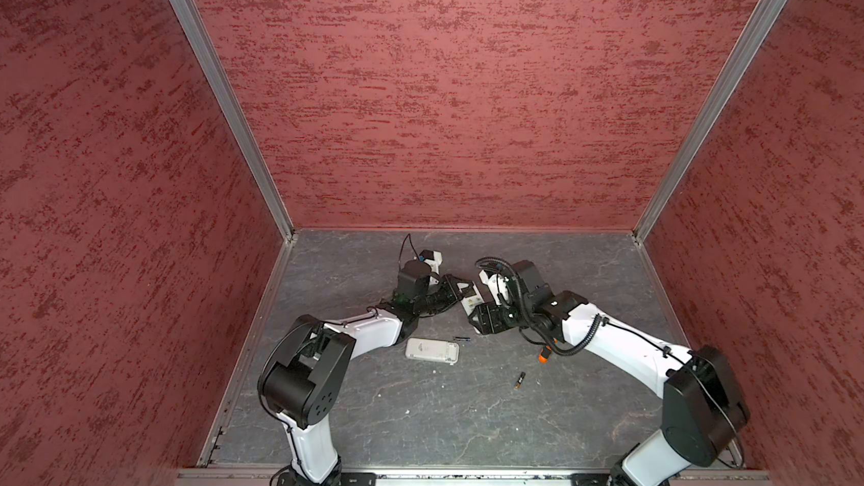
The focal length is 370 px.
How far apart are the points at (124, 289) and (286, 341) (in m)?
0.36
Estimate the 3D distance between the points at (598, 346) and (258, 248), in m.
0.98
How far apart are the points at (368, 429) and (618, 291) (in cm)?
78.2
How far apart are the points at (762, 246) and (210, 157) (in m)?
1.26
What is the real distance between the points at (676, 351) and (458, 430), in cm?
51.6
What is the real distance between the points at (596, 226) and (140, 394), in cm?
129.1
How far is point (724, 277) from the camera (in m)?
0.91
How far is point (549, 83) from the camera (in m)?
0.89
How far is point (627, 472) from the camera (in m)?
0.65
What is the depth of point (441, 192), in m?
1.15
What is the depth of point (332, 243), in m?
1.21
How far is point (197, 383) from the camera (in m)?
0.82
